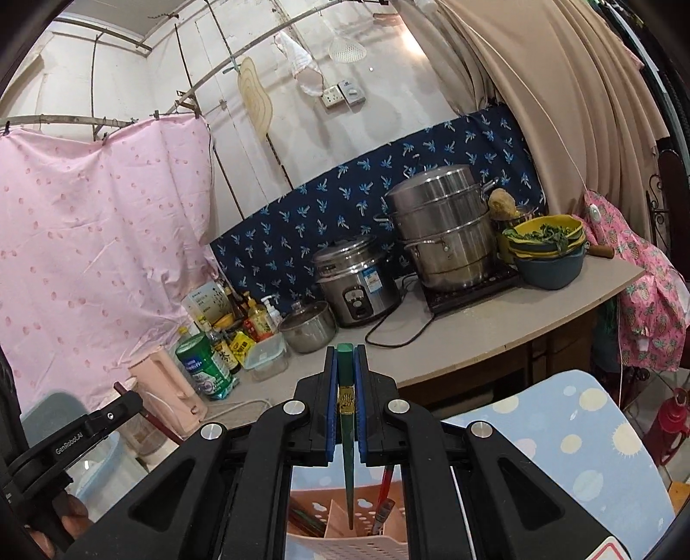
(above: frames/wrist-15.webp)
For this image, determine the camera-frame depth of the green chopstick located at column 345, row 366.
Around 11.2 centimeters.
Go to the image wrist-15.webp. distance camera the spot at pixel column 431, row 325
Approximately 68.9 centimeters.
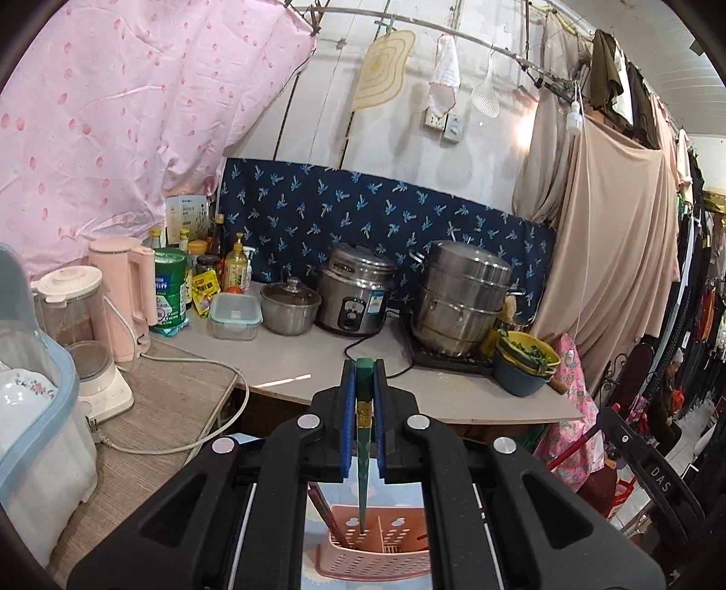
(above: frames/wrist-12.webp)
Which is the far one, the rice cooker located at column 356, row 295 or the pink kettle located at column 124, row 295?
The rice cooker is farther.
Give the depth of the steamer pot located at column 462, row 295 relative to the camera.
Approximately 74.9 centimeters.
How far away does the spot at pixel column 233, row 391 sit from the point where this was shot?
Around 55.0 centimeters.
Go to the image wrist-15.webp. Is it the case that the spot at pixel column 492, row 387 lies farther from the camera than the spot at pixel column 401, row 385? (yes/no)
yes
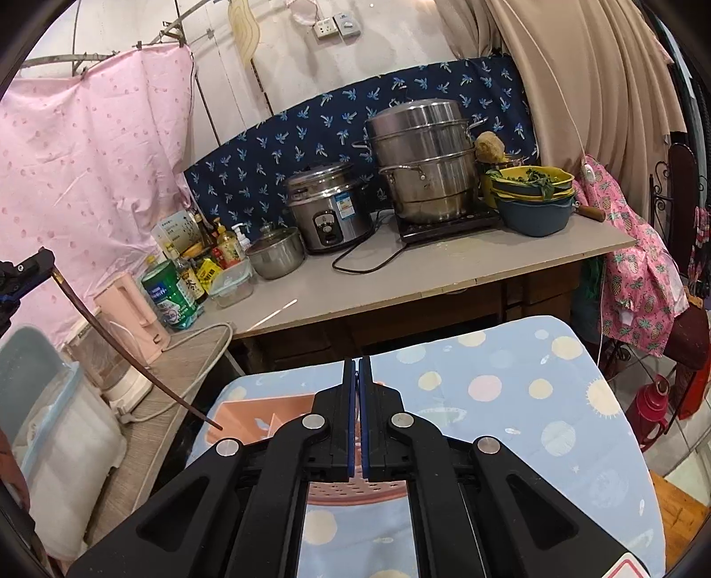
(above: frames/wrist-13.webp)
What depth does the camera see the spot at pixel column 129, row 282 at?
Approximately 50.0 centimeters.
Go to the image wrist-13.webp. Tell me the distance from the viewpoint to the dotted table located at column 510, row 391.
Somewhere near 31.5 centimeters.
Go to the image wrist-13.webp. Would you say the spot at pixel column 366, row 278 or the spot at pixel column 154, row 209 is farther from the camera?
The spot at pixel column 154, row 209, by depth.
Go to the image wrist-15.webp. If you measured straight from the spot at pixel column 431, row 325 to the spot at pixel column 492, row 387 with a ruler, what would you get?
approx 26.6 centimeters
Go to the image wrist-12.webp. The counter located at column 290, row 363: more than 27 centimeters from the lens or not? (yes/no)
yes
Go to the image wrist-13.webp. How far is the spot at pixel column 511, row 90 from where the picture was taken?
66.4 centimeters from the camera.
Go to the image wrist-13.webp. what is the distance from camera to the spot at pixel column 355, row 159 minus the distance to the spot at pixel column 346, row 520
By about 69.7 centimeters.
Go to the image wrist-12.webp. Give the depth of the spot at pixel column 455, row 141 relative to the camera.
I'd estimate 103.6 centimeters.
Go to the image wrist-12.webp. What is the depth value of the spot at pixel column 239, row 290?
87.3 centimeters or so.
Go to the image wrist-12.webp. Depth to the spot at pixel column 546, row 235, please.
It's roughly 104.6 centimeters from the lens.
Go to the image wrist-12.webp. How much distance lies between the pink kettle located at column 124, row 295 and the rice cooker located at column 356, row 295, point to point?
I get 62.2 centimeters.
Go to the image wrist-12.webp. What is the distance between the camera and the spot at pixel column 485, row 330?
The depth is 81.0 centimeters.
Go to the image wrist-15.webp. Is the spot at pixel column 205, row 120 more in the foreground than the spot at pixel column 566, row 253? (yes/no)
no
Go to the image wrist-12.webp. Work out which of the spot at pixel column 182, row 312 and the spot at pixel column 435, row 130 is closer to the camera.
the spot at pixel column 182, row 312
